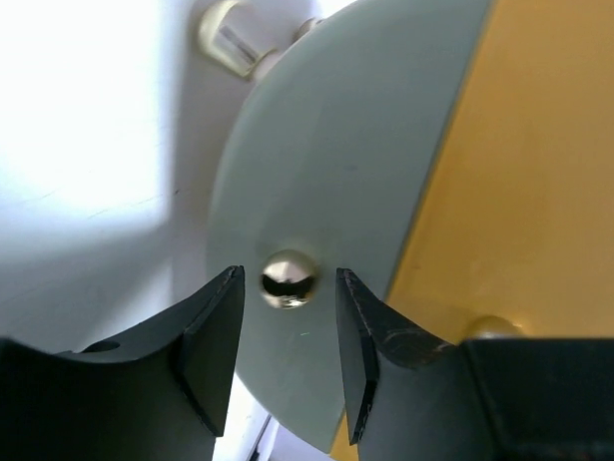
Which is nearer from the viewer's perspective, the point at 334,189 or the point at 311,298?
the point at 334,189

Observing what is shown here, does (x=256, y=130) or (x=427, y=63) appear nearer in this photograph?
(x=427, y=63)

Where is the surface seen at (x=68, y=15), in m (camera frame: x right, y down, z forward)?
(-0.057, -0.052, 0.093)

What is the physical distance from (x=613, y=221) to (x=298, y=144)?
9.6 centimetres

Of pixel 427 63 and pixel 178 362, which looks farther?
pixel 427 63

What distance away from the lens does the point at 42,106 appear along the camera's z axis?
3.66 inches

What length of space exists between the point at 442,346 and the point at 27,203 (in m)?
0.103

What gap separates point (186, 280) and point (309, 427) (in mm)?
96

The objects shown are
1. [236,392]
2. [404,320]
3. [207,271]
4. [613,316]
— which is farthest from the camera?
[236,392]

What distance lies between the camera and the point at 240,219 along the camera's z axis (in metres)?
0.146

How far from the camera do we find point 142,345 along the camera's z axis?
74mm

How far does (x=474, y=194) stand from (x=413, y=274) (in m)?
0.034

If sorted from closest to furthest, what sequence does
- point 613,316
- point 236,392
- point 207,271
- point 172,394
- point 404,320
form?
1. point 172,394
2. point 404,320
3. point 613,316
4. point 207,271
5. point 236,392

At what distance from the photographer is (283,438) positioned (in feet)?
2.898

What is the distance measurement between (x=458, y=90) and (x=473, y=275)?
0.059 m

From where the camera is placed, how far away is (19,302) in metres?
0.102

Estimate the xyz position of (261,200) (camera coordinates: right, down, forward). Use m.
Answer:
(-0.016, -0.011, 0.140)

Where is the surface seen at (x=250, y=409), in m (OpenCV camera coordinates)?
(-0.070, 0.221, 0.479)

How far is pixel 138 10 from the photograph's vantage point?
114mm

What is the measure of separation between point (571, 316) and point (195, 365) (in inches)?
4.65

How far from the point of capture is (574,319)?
0.127 metres

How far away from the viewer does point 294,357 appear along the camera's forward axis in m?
0.172

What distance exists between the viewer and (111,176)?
0.123 m
